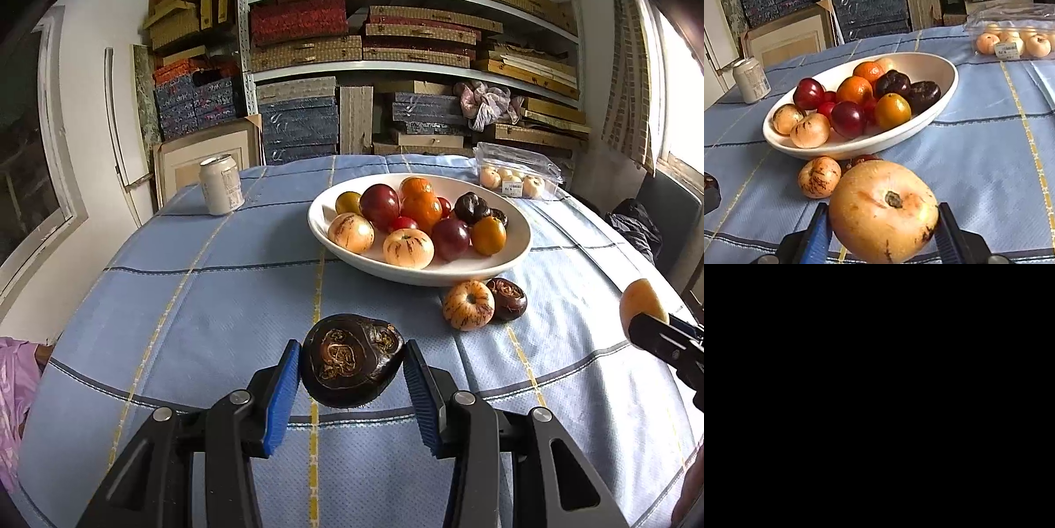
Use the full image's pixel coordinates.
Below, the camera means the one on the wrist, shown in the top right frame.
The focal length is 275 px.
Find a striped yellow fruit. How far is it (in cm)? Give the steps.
Pixel: (819, 178)
Edge pixels: (806, 196), (830, 158)
Size in pixels = √((830 − 806)² + (196 − 158)²) = 45 px
True size ≈ 4.1 cm
Depth = focal length × true size ÷ size in pixels = 275 × 4.1 ÷ 45 = 25.1 cm
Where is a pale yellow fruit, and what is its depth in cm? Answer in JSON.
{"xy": [884, 212], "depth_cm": 10.7}
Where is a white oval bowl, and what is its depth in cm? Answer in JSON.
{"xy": [945, 98], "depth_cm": 26.6}
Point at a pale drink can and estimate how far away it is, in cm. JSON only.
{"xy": [751, 80], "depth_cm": 50.7}
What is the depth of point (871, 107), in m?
0.307
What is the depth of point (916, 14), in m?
1.297
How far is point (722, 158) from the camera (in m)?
0.369
